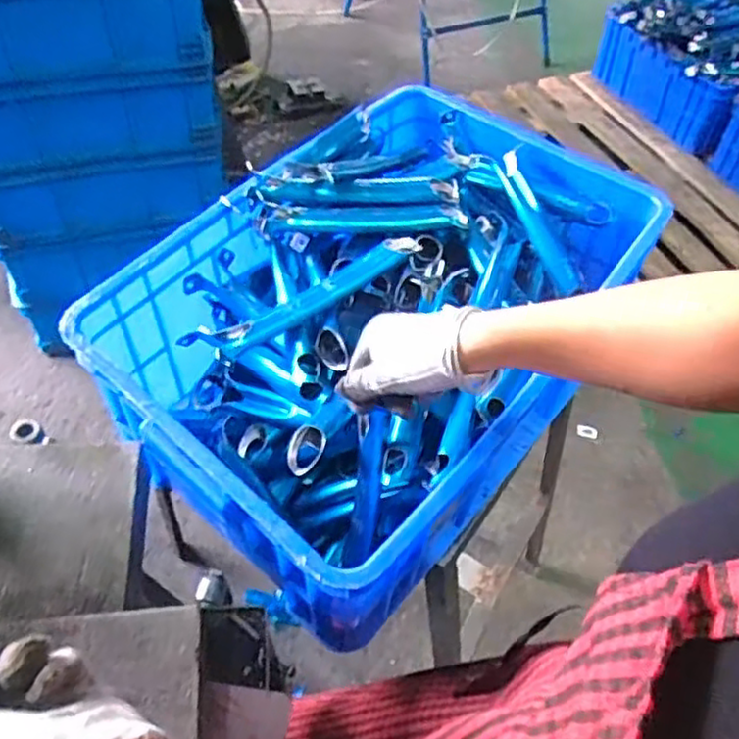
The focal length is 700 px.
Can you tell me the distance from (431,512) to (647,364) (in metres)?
0.179

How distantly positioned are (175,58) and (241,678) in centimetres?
107.2

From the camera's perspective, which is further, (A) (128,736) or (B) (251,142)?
(B) (251,142)

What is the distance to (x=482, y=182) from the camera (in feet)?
2.491

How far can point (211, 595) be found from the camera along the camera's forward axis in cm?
65.7

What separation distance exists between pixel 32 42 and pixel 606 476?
134.6 centimetres

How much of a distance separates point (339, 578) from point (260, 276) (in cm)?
36.8

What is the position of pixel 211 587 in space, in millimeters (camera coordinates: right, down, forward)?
(-151, 208, 662)

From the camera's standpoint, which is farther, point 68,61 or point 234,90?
point 234,90

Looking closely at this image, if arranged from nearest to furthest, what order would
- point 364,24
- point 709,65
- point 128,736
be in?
point 128,736 → point 709,65 → point 364,24

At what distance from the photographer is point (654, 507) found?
1.483 meters

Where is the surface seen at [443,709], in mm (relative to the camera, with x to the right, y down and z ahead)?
(59, 271, 555)

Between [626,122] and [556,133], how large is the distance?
200 mm

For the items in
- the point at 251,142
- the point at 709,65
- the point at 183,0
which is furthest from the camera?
the point at 251,142

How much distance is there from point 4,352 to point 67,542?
131.9cm

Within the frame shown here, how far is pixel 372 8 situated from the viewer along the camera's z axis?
2544mm

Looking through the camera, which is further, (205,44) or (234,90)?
(234,90)

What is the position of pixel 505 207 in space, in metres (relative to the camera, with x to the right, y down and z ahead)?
(0.146, -0.174, 0.746)

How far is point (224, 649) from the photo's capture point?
565 mm

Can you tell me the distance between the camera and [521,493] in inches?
56.08

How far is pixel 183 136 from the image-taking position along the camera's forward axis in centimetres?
134.3

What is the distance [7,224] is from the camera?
4.408 feet

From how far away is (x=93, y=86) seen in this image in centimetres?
122.7
